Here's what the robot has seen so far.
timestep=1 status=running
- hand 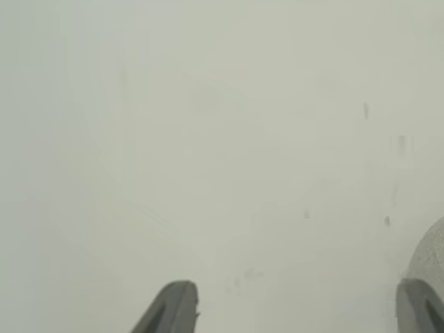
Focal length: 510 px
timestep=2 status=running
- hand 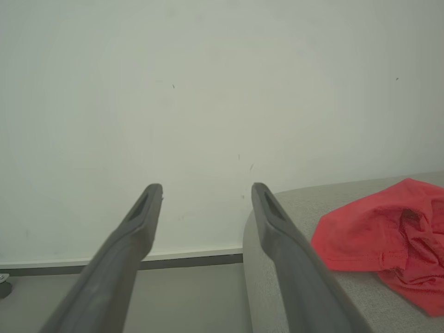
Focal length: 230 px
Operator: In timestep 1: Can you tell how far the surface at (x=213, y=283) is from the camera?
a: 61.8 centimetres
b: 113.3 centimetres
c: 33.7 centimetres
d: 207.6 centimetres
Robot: a: 61.8 centimetres
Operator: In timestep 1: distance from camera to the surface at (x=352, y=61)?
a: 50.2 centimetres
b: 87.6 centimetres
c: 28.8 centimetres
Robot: a: 50.2 centimetres
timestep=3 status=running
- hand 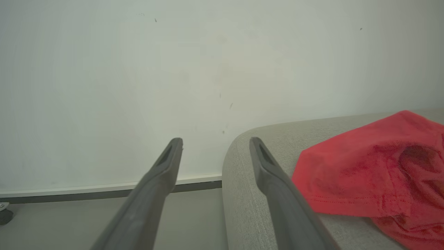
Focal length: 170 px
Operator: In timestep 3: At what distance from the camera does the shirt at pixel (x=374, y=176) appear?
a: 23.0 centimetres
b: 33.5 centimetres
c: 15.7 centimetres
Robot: c: 15.7 centimetres
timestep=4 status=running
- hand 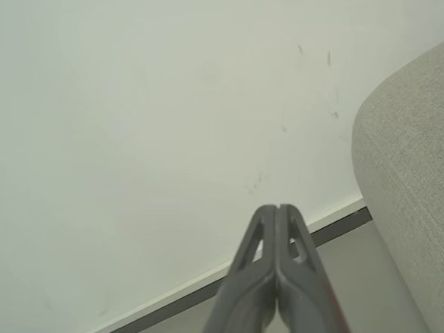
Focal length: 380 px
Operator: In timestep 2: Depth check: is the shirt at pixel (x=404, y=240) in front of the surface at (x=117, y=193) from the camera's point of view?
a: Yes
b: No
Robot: a: Yes
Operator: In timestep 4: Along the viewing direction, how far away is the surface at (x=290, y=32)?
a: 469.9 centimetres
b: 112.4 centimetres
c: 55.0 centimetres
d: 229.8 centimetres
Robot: c: 55.0 centimetres
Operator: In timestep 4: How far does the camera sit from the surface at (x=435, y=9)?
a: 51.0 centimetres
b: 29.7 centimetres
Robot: a: 51.0 centimetres
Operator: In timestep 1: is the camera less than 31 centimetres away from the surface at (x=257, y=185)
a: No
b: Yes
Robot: a: No
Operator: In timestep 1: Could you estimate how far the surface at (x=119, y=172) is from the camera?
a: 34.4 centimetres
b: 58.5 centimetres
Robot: b: 58.5 centimetres
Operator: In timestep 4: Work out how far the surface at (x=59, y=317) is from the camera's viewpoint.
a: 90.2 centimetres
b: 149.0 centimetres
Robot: a: 90.2 centimetres
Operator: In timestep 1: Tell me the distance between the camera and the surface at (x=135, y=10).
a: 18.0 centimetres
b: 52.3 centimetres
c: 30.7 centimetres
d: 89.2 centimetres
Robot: b: 52.3 centimetres
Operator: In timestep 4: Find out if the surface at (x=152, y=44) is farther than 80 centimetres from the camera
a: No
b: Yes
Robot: a: No
